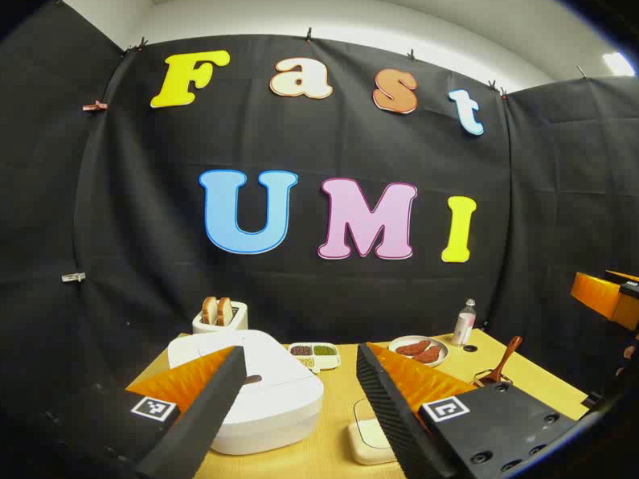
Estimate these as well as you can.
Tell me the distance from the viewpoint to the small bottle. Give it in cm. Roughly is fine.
74 centimeters

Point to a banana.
Not found

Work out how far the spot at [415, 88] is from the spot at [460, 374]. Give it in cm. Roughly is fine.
121 centimeters

